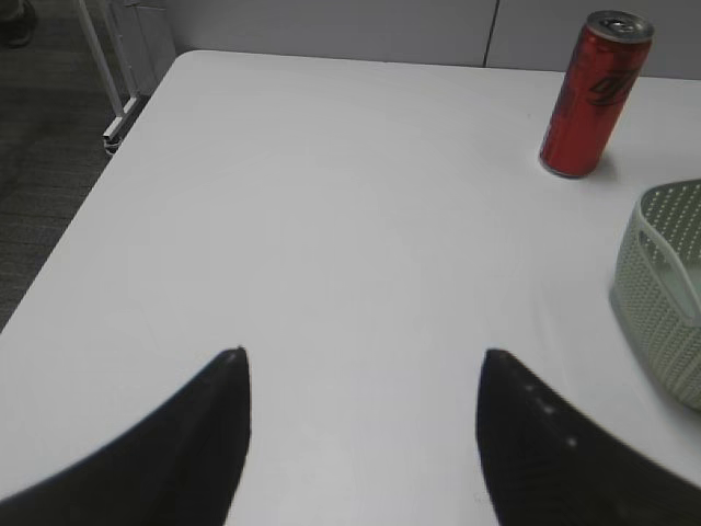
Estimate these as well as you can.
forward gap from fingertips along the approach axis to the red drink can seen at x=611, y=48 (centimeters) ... 36.2
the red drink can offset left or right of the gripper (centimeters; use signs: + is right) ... +20.2
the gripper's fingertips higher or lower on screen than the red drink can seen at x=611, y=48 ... lower
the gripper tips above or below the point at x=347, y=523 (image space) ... above
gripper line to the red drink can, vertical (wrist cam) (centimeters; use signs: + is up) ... +7.0
